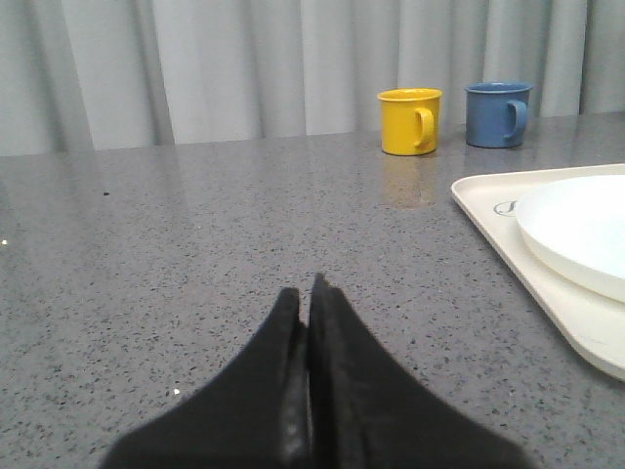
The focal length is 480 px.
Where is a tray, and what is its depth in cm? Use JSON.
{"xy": [589, 318], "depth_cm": 25.4}
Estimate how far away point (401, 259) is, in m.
0.331
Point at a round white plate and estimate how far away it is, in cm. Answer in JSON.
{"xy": [571, 219], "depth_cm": 36.2}
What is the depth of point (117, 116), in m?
0.696
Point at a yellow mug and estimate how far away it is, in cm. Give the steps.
Pixel: (408, 107)
Edges: (382, 121), (437, 121)
Size in the image = 437 - 382 = 55 px
Real size ≈ 6.4 cm
Distance = focal length * real size / size in the image = 480 * 6.4 / 55 = 55.9 cm
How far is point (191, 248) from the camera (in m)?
0.375
